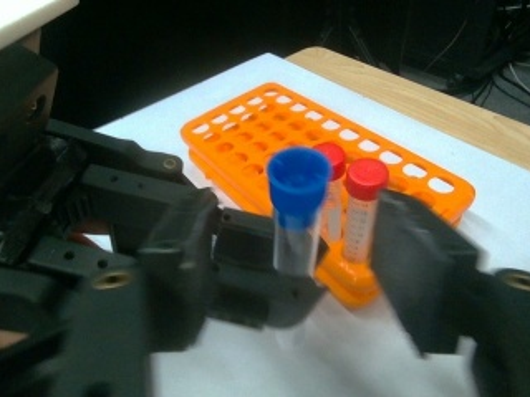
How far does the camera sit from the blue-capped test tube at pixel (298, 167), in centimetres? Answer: 9.4 centimetres
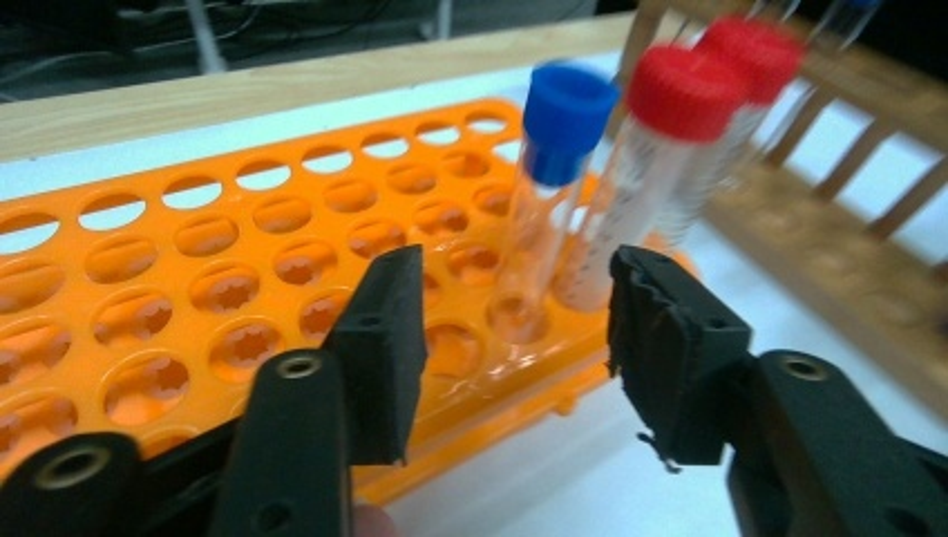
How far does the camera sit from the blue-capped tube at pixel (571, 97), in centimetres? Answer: 8.5 centimetres
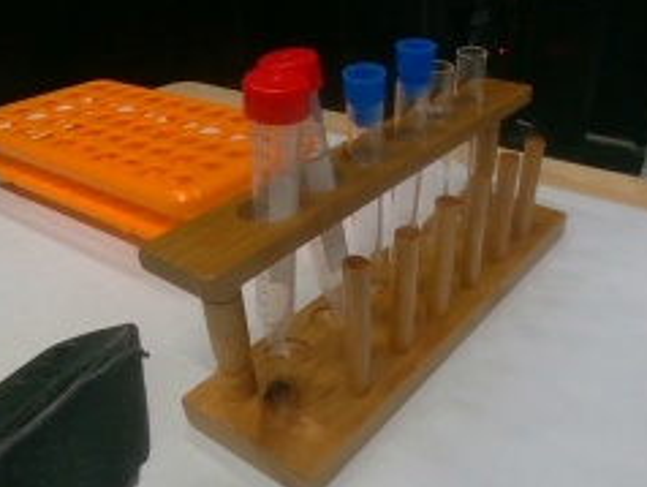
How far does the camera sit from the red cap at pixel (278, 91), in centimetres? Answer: 18.9 centimetres
